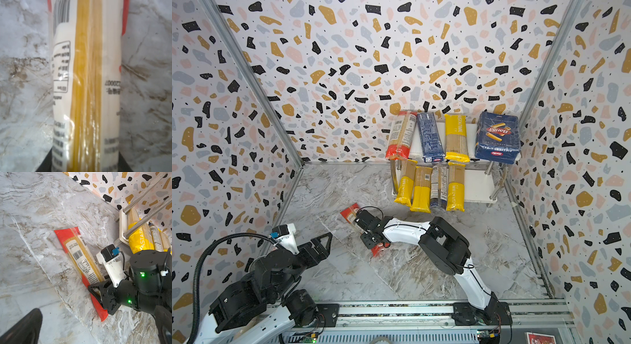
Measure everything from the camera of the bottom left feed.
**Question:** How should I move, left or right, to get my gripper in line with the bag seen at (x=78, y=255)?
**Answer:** left

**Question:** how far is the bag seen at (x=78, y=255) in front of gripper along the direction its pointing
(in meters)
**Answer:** 0.252

